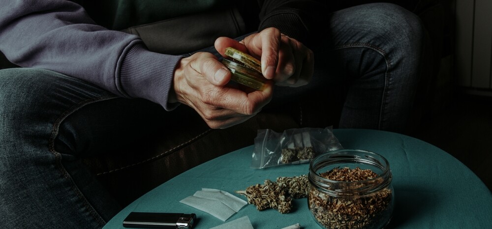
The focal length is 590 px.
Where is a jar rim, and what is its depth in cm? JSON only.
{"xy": [348, 159], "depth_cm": 62.9}
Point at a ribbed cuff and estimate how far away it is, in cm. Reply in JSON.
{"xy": [148, 75], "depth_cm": 73.5}
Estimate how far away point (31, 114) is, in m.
0.692
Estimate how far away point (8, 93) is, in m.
0.694
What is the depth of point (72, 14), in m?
0.821
